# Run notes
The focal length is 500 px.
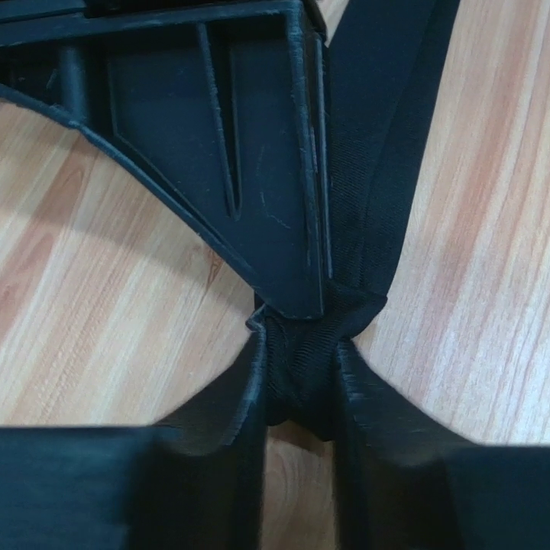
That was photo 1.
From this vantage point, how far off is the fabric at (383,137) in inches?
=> 6.8
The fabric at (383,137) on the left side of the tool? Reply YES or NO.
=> NO
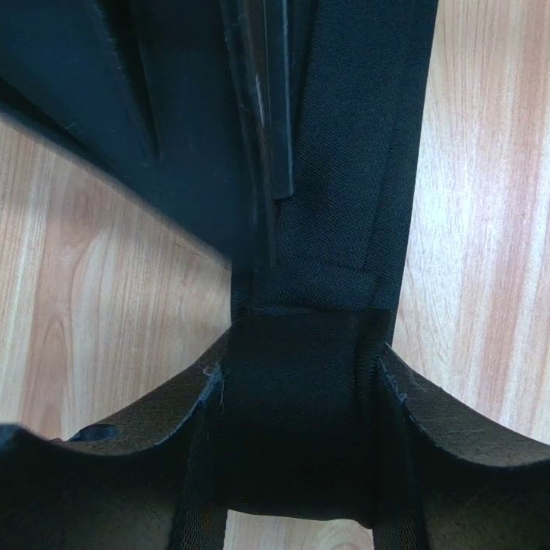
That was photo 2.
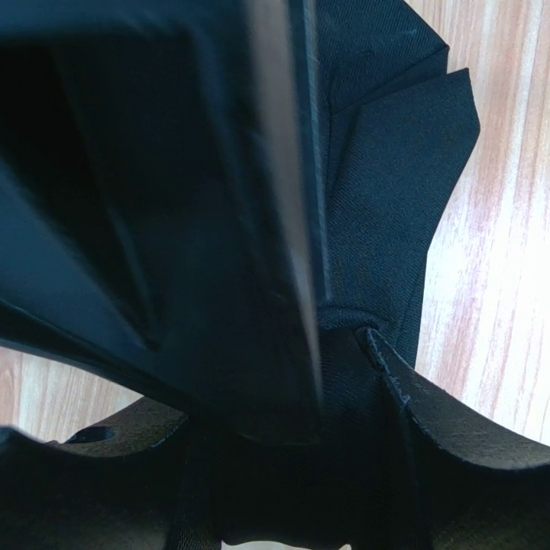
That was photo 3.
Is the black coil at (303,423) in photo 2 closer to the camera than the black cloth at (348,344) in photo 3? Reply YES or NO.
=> YES
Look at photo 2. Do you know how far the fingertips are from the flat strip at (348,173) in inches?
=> 2.1
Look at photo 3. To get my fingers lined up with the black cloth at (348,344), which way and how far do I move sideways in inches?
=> right by 0.5
